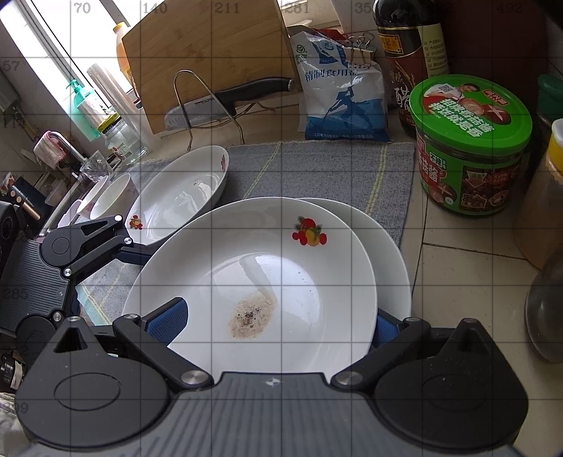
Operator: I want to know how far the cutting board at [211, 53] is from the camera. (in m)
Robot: 0.323
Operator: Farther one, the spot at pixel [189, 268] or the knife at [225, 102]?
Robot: knife at [225, 102]
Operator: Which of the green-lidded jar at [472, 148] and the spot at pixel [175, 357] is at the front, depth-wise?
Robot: spot at pixel [175, 357]
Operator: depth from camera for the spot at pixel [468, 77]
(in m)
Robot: 0.143
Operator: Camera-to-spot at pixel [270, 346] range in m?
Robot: 0.145
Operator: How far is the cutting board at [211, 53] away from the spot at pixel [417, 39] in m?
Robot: 0.304
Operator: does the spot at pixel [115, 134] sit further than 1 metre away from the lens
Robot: No.
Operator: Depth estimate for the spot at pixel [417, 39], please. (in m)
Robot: 0.148
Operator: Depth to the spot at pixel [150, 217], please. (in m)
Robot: 0.362
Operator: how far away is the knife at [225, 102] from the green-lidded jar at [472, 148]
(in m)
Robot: 0.343
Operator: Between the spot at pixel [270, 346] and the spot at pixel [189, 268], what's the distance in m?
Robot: 0.089
